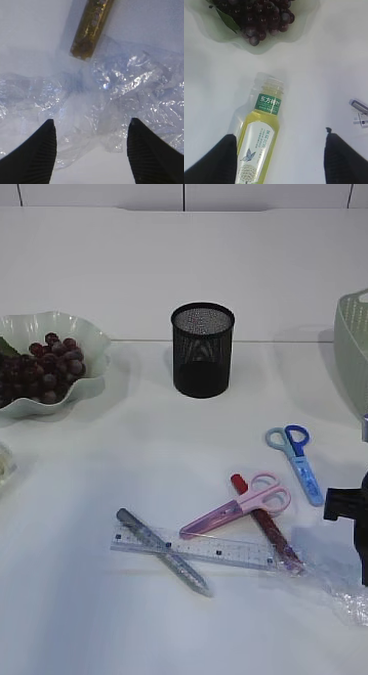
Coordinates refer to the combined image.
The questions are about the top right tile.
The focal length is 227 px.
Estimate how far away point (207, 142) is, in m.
0.40
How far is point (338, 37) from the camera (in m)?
0.45
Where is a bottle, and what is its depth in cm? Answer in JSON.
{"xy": [258, 158], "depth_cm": 34.8}
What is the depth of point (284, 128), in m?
0.42
